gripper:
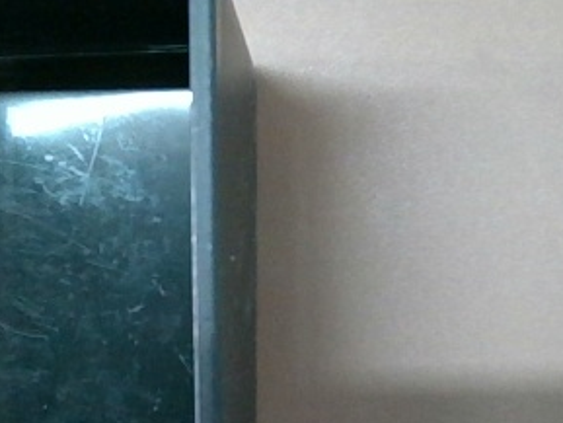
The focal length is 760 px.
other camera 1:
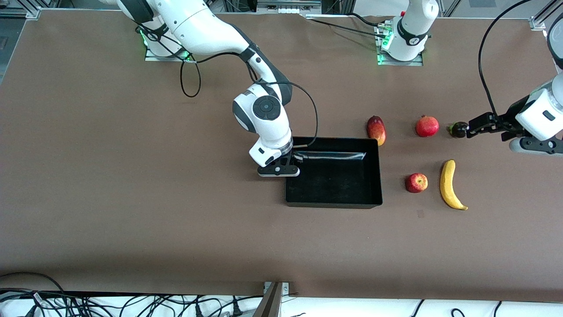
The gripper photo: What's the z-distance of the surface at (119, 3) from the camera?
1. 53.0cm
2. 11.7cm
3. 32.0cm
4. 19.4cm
4
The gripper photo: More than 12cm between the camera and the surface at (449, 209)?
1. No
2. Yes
2
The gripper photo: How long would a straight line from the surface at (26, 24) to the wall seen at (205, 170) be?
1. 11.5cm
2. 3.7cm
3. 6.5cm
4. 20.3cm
1
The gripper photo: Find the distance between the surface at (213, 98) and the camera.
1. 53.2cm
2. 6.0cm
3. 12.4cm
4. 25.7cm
3
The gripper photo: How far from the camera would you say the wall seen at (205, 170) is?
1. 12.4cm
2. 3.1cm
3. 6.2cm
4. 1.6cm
1
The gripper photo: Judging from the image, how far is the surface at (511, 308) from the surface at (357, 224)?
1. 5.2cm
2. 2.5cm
1
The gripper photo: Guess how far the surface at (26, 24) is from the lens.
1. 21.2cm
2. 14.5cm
1
